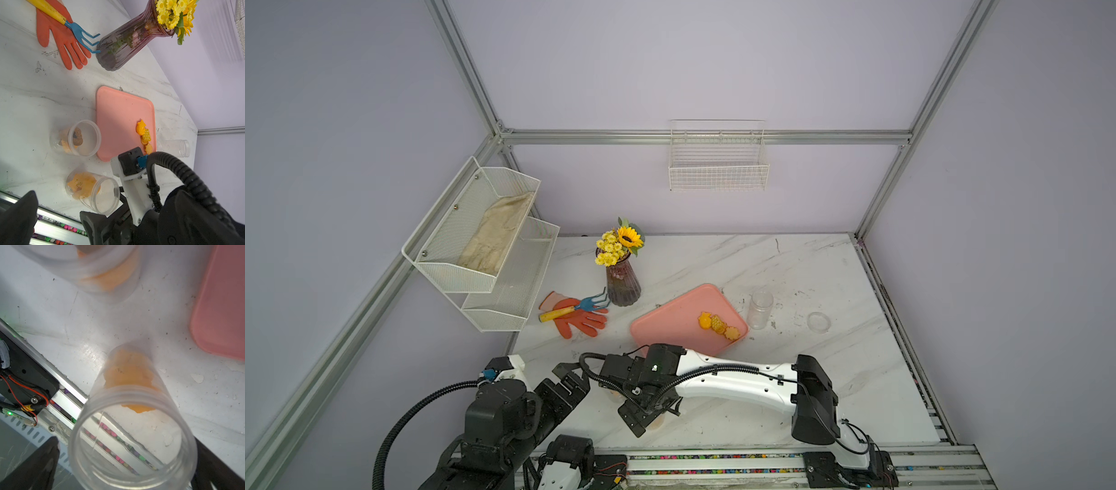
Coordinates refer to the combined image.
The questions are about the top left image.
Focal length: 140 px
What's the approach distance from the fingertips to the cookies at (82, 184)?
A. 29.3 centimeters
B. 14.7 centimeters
B
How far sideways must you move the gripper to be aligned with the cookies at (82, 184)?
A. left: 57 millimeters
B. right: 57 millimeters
A
